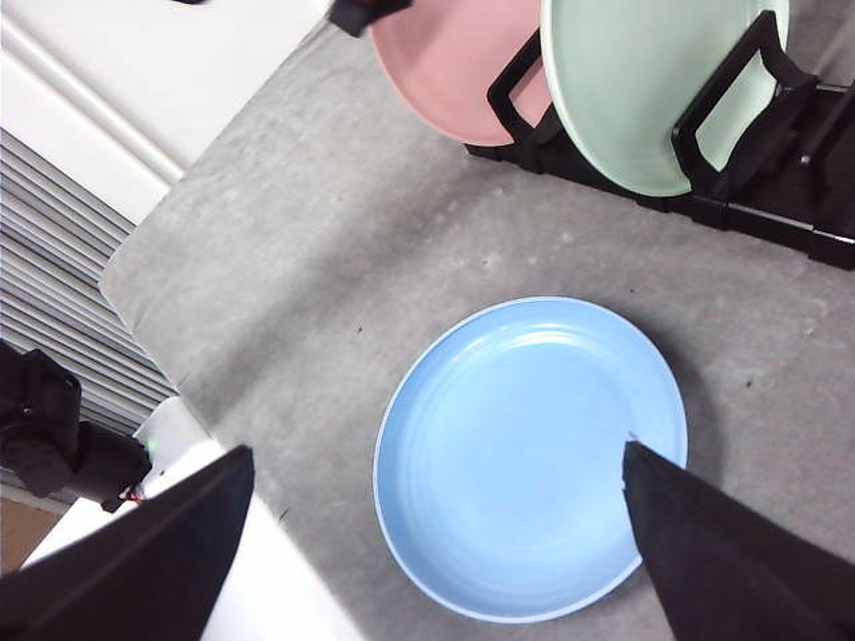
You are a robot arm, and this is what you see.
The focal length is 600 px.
Carrying the pink plate at pixel (444, 50) to the green plate at pixel (628, 63) means a horizontal move to the right in the frame.
Vertical direction of the blue plate at pixel (509, 423) from the green plate at pixel (628, 63) in the frame: down
to line up with the gripper, the blue plate at pixel (509, 423) should go in the frame to the left.
Toward the pink plate at pixel (444, 50), the blue plate at pixel (509, 423) must move in the image in this vertical direction: up.
